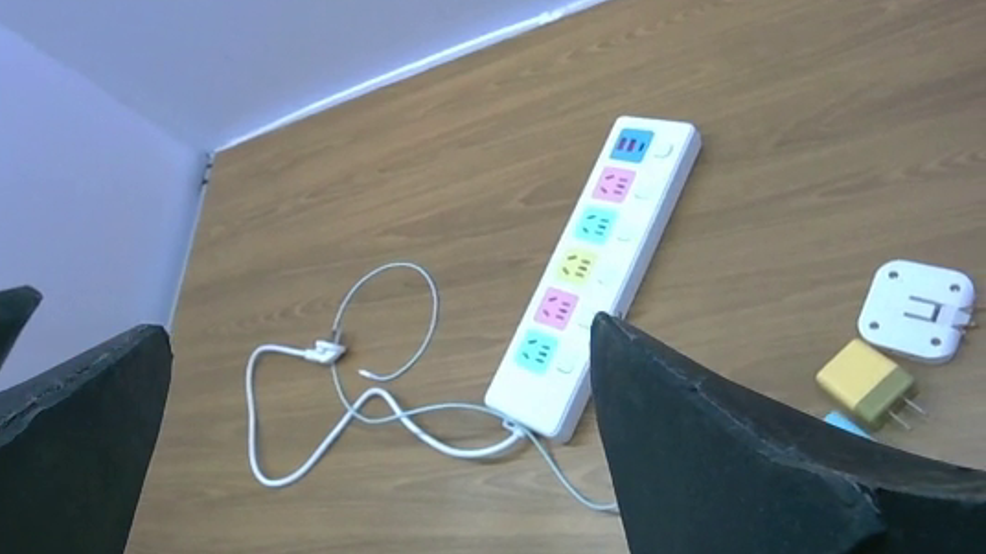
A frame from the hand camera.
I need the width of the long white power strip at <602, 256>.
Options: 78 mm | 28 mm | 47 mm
78 mm
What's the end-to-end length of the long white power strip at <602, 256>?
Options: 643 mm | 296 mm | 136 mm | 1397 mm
296 mm
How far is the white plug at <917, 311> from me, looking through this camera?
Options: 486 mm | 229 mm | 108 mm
486 mm
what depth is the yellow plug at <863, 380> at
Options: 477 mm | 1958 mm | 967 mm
477 mm
